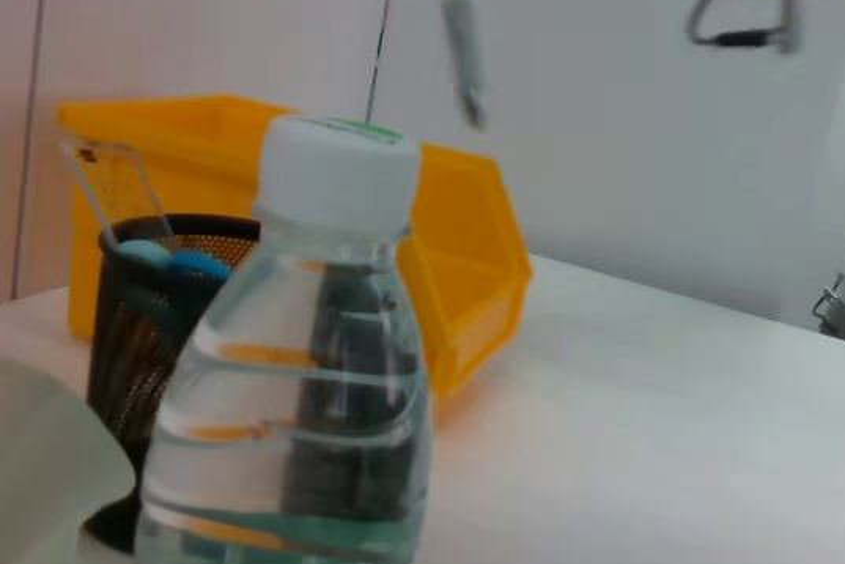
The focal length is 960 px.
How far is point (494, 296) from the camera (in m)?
0.49
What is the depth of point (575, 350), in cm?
61.1
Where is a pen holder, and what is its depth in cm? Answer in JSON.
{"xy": [151, 304], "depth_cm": 31.6}
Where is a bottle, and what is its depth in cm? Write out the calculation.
Pixel: (288, 470)
Edges: (185, 348), (425, 373)
Size in pixels = sqrt((425 - 185)^2 + (373 - 348)^2) = 241 px
Physical size ≈ 5.0 cm
Distance = focal length * physical size / size in pixels = 960 * 5.0 / 241 = 19.9 cm
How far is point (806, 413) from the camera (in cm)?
58.2
